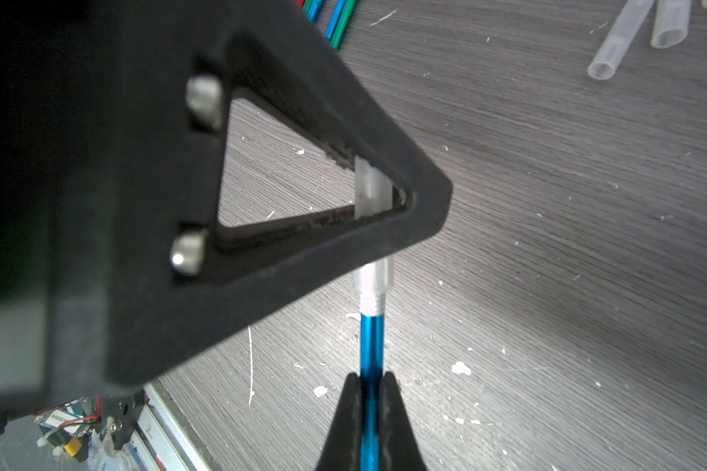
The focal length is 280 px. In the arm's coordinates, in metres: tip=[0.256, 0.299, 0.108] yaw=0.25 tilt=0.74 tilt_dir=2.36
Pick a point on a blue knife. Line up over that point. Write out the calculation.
Blue knife: at (372, 342)
Where the gripper would land: (437, 332)
Offset right in the image ≈ 0.008 m (as if seen from straight overhead; perspective puts the point's pixel left of the landing spot)
Offset up in the image ≈ 0.018 m (as if seen from straight overhead; perspective puts the point's pixel below the landing spot)
Image right, in the arm's axes = (cos(yaw), sin(yaw)) = (cos(0.25), sin(0.25)) = (0.969, 0.247)
Image up, in the arm's axes = (-sin(yaw), cos(yaw)) = (-0.247, 0.969)
Move = offset right × image right + offset up × image up = 0.008 × (0.969, 0.247) + 0.018 × (-0.247, 0.969) = (0.003, 0.019) m
Goal = tip + move = (0.256, 0.299) + (0.003, 0.019) = (0.259, 0.318) m
Length of the move = √(0.003² + 0.019²) = 0.019 m
Lined up before the move (within 0.02 m)? 0.019 < 0.02, so yes
